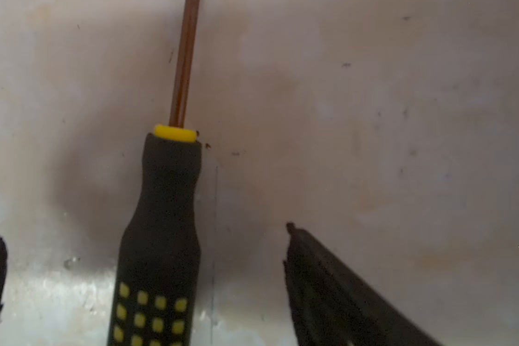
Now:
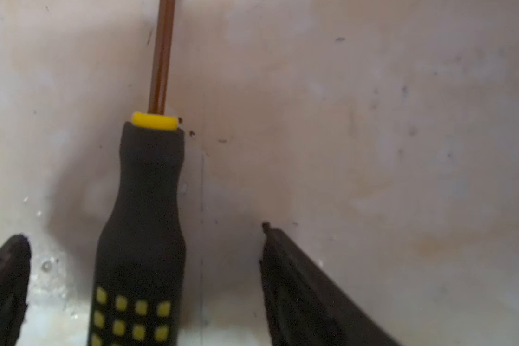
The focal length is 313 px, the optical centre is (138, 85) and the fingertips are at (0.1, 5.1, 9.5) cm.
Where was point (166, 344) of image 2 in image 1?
[182, 337]
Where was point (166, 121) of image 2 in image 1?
[186, 134]
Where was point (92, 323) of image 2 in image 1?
[114, 315]
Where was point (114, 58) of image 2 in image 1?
[138, 74]
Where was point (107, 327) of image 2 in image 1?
[129, 319]
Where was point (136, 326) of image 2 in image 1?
[156, 319]
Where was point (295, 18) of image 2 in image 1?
[306, 44]
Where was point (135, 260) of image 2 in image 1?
[155, 260]
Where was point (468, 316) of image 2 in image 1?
[468, 326]
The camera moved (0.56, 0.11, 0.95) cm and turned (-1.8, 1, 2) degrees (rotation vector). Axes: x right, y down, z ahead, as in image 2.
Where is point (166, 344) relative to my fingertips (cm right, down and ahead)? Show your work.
Same point in image 1: (182, 337)
Lens distortion: small
Corrected for the turn = (182, 337) rotated by (1.8, -1, -2) degrees = (184, 319)
Shift in y = 319 − 344 = -25 px
Pixels from centre = 319 − 85 = 234 px
Depth = (focal length × move down − pixels from centre × move ahead) / shift = (313 × 0.11 − 234 × 0.95) / (-25) = (34.43 − 222.3) / (-25) = -187.87 / (-25) = 7.5 cm
Right of the camera ≈ 0.7 cm
Down from the camera ≈ 5.8 cm
Offset = (right, down, depth) − fingertips = (0.7, 5.8, 7.5) − (0.1, 5.1, 9.5) = (0.6, 0.7, -2.0) cm
Would closing now pinch that exact spot? yes
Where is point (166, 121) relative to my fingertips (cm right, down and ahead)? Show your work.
Same point in image 1: (186, 134)
Lens distortion: small
Corrected for the turn = (186, 134) rotated by (1.8, -1, -2) degrees = (182, 122)
Shift in x = 182 − 166 = 16 px
Pixels from centre = 182 − 138 = 44 px
Depth = (focal length × move right − pixels from centre × move ahead) / shift = (313 × 0.56 − 44 × 0.95) / 16 = (175.28 − 41.8) / 16 = 133.48 / 16 = 8.3 cm
Right of the camera = (x − centre x) × depth / focal length = (166 − 138) × 8.3 / 313 = 0.7 cm
Down from the camera = (y − centre y) × depth / focal length = (121 − 85) × 8.3 / 313 = 1.0 cm
Offset = (right, down, depth) − fingertips = (0.7, 1.0, 8.3) − (0.1, 5.1, 9.5) = (0.6, -4.1, -1.2) cm
Would closing now pinch that exact spot? no
